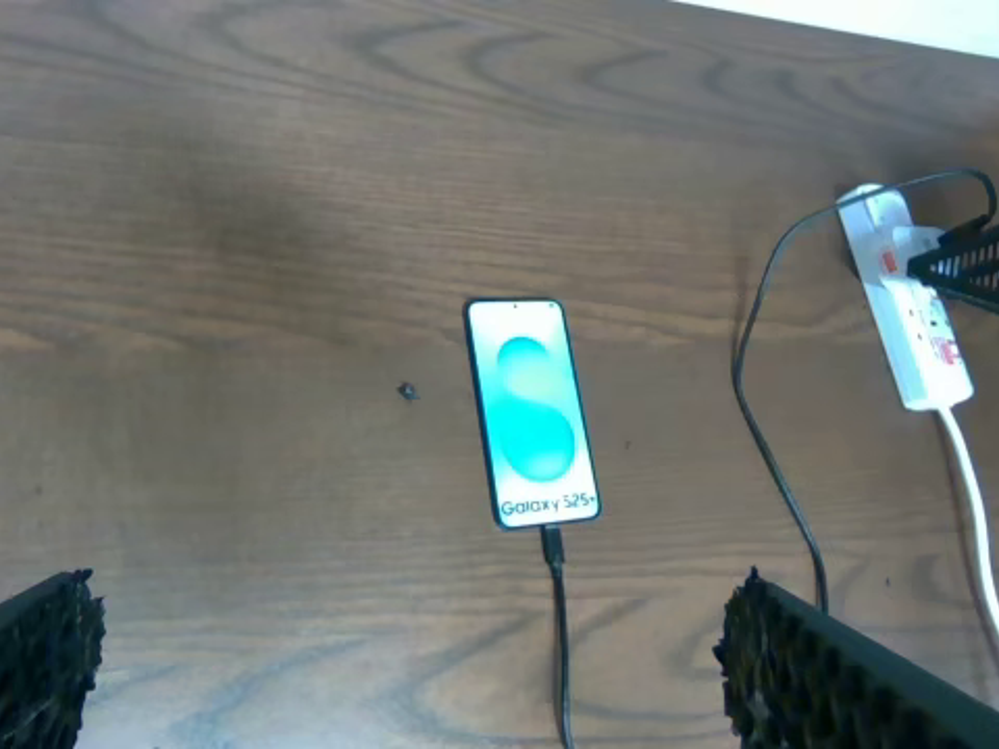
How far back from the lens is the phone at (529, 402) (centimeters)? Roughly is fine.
approximately 47 centimeters
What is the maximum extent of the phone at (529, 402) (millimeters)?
approximately 158 millimeters
